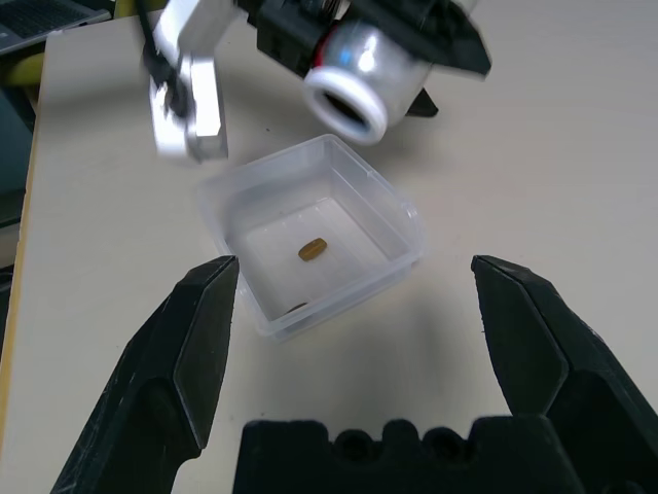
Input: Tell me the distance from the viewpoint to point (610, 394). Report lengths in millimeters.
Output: Approximately 72 mm
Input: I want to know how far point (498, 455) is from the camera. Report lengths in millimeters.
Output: Approximately 58 mm
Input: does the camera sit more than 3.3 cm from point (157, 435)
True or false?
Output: True
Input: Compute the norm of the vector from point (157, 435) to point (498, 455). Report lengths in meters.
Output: Approximately 0.059 m
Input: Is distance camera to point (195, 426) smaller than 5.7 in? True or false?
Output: True
